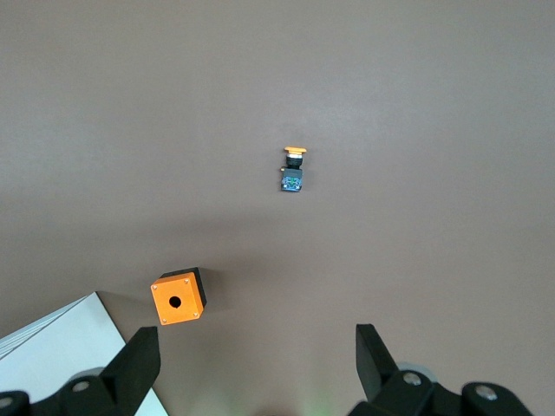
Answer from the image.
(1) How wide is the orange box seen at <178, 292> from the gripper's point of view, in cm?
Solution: 8.6
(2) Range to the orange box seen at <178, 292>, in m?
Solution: 0.588
